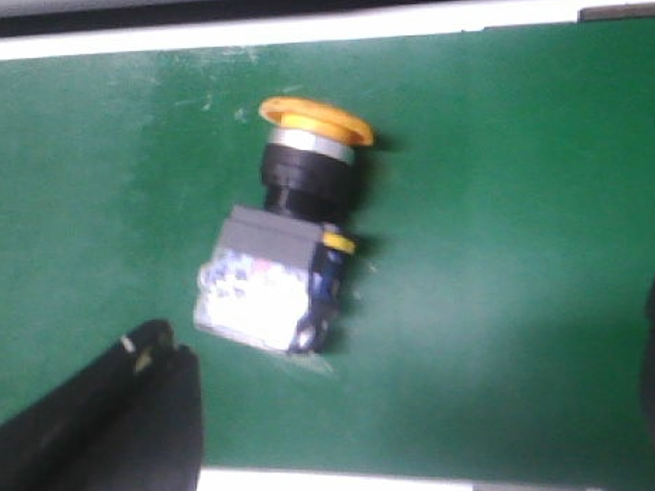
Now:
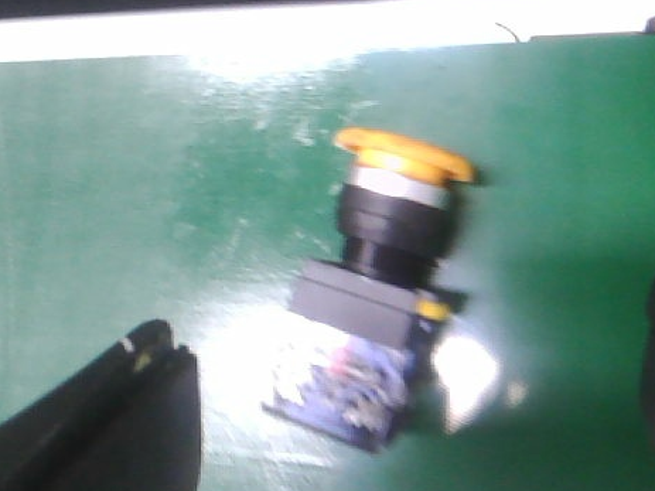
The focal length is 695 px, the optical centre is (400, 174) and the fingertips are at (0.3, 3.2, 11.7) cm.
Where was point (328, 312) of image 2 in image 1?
[250, 244]
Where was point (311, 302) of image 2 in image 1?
[236, 237]
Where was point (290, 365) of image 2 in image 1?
[217, 289]
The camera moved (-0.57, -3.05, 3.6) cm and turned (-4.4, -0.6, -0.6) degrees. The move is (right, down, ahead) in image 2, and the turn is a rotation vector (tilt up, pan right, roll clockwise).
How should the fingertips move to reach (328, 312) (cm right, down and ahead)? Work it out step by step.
Match in image 1: (250, 244)
Lens distortion: small
With the camera's turn undone = (250, 244) rotated by (4.4, 0.6, 0.6) degrees = (258, 189)
Parallax in y = 189 - 312 = -123 px
Pixels from centre = 189 - 174 = 15 px
Depth = (focal length * move down - pixels from centre * move ahead) / parallax = (695 * (-3.05) - 15 * 3.6) / (-123) = (-2119.75 - 54) / (-123) = -2173.75 / (-123) = 17.7 cm
Right of the camera = (x - centre x) * depth / focal length = (328 - 400) * 17.7 / 695 = -1.8 cm
Down from the camera = (y - centre y) * depth / focal length = (312 - 174) * 17.7 / 695 = 3.5 cm
Offset = (right, down, depth) - fingertips = (-1.8, 3.5, 17.7) - (0.3, 3.2, 11.7) = (-2.1, 0.3, 6.0) cm
Would the fingertips close on that exact spot? no
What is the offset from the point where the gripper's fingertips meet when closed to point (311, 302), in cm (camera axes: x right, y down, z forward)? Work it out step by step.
Match in image 1: (236, 237)
Lens distortion: small
With the camera's turn undone = (236, 237) rotated by (4.4, 0.6, 0.6) degrees = (244, 182)
Parallax in y = 182 - 302 = -120 px
Pixels from centre = 182 - 174 = 8 px
Depth = (focal length * move down - pixels from centre * move ahead) / parallax = (695 * (-3.05) - 8 * 3.6) / (-120) = (-2119.75 - 28.8) / (-120) = -2148.55 / (-120) = 17.9 cm
Right of the camera = (x - centre x) * depth / focal length = (311 - 400) * 17.9 / 695 = -2.3 cm
Down from the camera = (y - centre y) * depth / focal length = (302 - 174) * 17.9 / 695 = 3.3 cm
Offset = (right, down, depth) - fingertips = (-2.3, 3.3, 17.9) - (0.3, 3.2, 11.7) = (-2.6, 0.1, 6.2) cm
Would the fingertips close on that exact spot? no
